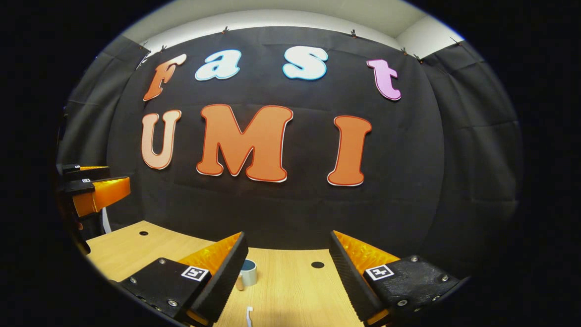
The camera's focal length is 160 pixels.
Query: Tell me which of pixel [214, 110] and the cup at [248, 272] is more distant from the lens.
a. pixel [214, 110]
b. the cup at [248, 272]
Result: a
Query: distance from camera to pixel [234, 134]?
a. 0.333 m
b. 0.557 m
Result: b
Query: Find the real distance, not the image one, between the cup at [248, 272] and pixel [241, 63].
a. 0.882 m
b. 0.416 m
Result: a
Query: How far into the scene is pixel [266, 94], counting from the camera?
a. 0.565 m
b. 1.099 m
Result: a
